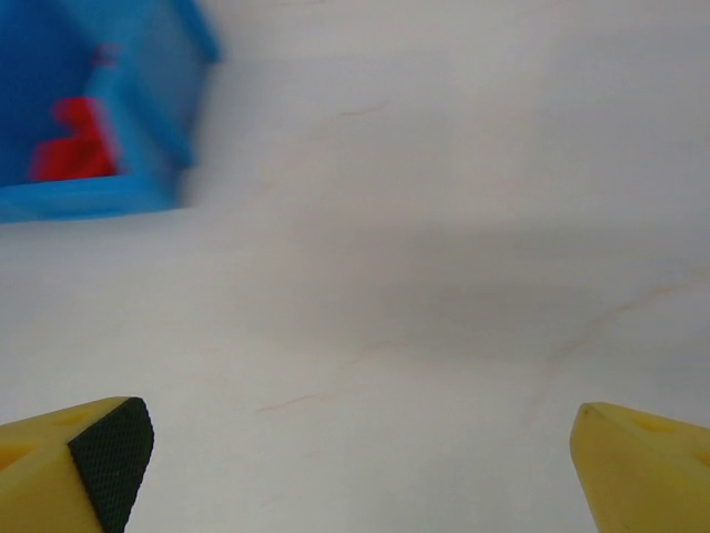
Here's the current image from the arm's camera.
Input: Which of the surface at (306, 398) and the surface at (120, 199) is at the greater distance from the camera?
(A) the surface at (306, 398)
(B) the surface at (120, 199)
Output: (B)
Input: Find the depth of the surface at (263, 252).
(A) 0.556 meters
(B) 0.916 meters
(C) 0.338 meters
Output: (C)
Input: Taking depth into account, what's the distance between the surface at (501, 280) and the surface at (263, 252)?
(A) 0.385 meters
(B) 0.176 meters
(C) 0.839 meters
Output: (B)
